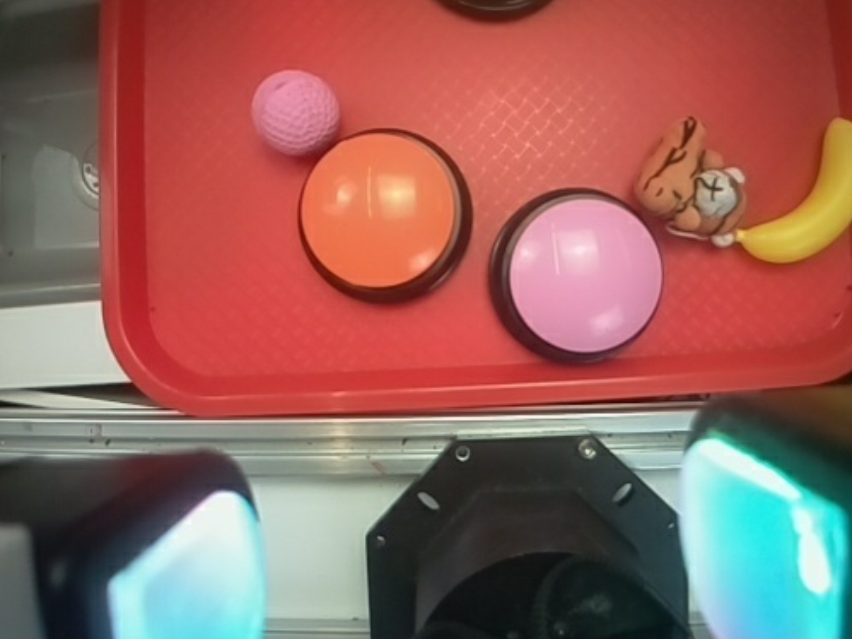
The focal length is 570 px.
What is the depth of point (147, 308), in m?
0.289
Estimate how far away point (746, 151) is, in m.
0.289
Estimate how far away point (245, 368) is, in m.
0.288
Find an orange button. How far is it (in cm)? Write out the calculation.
Location: (383, 211)
Opposite edges: (299, 216), (470, 216)
Apparent size = 470 − 299 = 171 px
Real size ≈ 7.9 cm
Distance from the camera = focal length × real size ÷ apparent size = 570 × 7.9 ÷ 171 = 26.3 cm
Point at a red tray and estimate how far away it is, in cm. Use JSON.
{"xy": [473, 364], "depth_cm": 28.6}
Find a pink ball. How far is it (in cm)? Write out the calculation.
Location: (296, 113)
Opposite edges: (251, 113), (340, 113)
Apparent size = 340 − 251 = 89 px
Real size ≈ 4.1 cm
Distance from the camera = focal length × real size ÷ apparent size = 570 × 4.1 ÷ 89 = 26.3 cm
